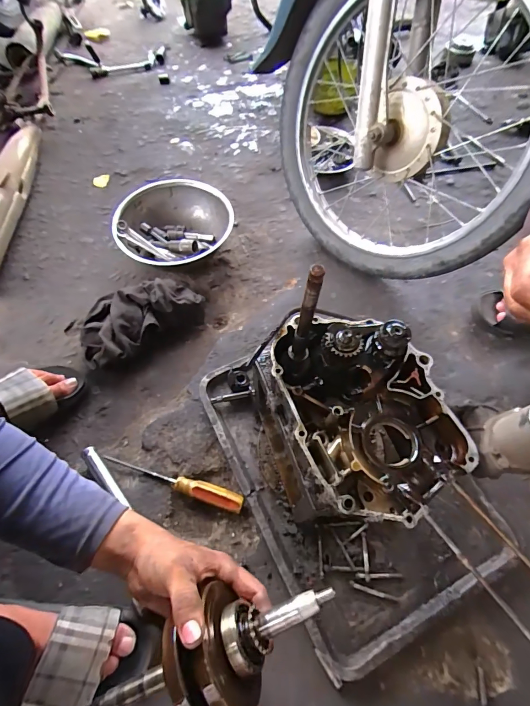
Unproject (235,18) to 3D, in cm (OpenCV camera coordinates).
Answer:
(-12.1, -136.9, 148.2)

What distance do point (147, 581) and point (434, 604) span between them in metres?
0.42

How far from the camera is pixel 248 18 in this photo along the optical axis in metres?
1.49

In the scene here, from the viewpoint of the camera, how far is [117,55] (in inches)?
52.90

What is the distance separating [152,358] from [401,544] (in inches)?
22.21

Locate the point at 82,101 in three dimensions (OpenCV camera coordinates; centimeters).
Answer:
(-58.9, -81.4, 117.2)

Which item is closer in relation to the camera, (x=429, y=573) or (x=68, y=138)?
(x=429, y=573)

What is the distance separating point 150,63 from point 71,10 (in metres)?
0.40

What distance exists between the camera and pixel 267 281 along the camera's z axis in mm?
842

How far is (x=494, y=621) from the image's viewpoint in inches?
20.33

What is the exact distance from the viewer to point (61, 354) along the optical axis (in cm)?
74.0

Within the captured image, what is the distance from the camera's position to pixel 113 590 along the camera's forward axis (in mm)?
527

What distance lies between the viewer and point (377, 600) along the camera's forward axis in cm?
52.3

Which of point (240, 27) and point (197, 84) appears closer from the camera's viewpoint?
point (197, 84)

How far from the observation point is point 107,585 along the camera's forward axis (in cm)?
53.1

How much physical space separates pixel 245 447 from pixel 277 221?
23.44 inches

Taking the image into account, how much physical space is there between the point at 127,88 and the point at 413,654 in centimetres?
167.1

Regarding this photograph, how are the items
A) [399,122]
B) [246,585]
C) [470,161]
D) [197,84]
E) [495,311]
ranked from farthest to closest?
[197,84], [470,161], [495,311], [399,122], [246,585]

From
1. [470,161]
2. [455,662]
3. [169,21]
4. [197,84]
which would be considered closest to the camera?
[455,662]

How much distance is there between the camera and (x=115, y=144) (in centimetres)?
107.9

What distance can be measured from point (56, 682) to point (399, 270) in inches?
32.95

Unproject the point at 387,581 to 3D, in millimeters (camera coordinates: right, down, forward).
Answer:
(181, 337, 534)

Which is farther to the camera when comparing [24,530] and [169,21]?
[169,21]
